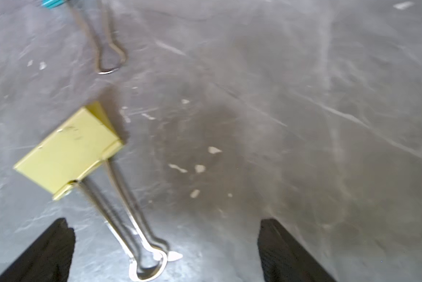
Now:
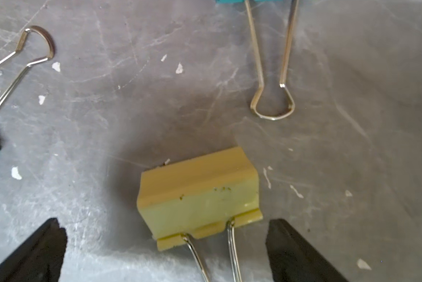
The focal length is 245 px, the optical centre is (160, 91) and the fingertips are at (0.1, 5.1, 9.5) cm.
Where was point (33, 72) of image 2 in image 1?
out of view
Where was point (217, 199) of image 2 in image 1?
[71, 139]
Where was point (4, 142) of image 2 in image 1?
out of view
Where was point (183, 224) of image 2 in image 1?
[66, 173]
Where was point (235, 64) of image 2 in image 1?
[79, 45]
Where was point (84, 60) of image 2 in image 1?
out of view
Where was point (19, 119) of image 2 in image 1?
out of view
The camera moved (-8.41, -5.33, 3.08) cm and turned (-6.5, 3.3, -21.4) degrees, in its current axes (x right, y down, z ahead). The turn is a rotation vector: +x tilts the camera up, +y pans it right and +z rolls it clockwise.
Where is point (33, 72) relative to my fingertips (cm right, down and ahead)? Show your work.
Same point in image 1: out of view, so can't triangulate
Depth by eye: about 13.0 cm
Right of the camera = (x - centre x) * depth / focal length = (33 - 160) * 13.0 / 245 = -6.7 cm
Down from the camera = (y - centre y) * depth / focal length = (72 - 91) * 13.0 / 245 = -1.0 cm
From the fingertips = (right, down, depth) - fingertips = (-6.7, -1.0, 13.0) - (0.1, 5.1, 9.5) = (-6.8, -6.1, 3.5) cm
Is that point where the fingertips would close? no
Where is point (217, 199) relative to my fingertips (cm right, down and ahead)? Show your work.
Same point in image 1: (71, 139)
Lens distortion: small
With the camera's turn undone = (71, 139) rotated by (6.5, -3.3, 21.4) degrees = (49, 73)
Parallax in x = 49 - 217 = -168 px
Pixels from centre = 49 - 160 = -111 px
Depth = (focal length * move right - pixels from centre * move ahead) / parallax = (245 * (-8.41) - (-111) * 3.08) / (-168) = (-2060.45 - (-341.88)) / (-168) = -1718.57 / (-168) = 10.2 cm
Right of the camera: about 2.3 cm
Down from the camera: about 4.2 cm
From the fingertips = (right, down, depth) - fingertips = (2.3, 4.2, 10.2) - (0.1, 5.1, 9.5) = (2.2, -0.9, 0.7) cm
Is that point where the fingertips would close? maybe
